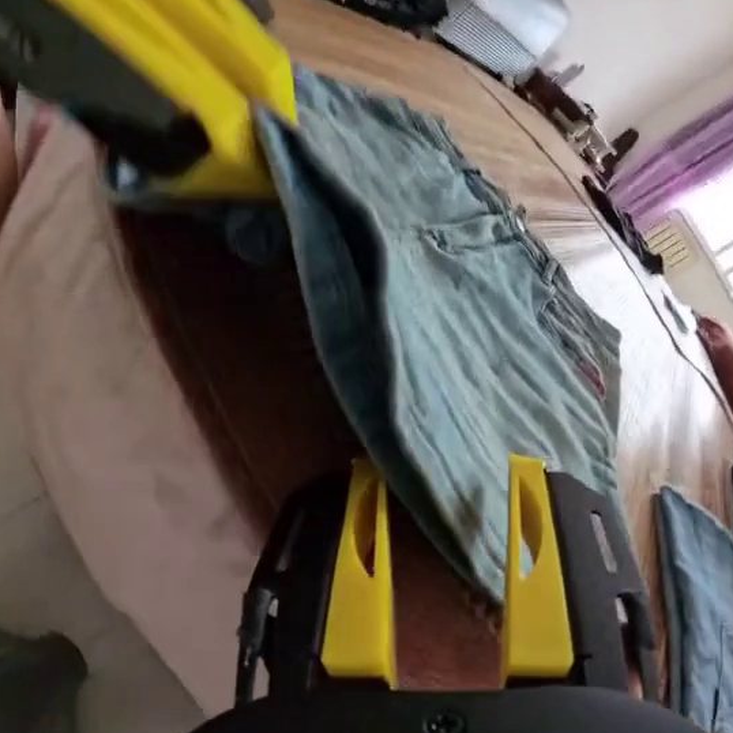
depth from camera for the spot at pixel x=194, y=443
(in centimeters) Roughly 20.3 centimeters.
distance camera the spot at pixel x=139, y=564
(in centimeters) It's about 17.2 centimeters away.
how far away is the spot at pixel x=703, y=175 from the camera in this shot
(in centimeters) I'd say 302.3 centimeters.
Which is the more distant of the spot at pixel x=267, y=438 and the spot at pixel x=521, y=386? The spot at pixel x=521, y=386 is further.
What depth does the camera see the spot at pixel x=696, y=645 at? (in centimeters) Depth: 23.0 centimeters.
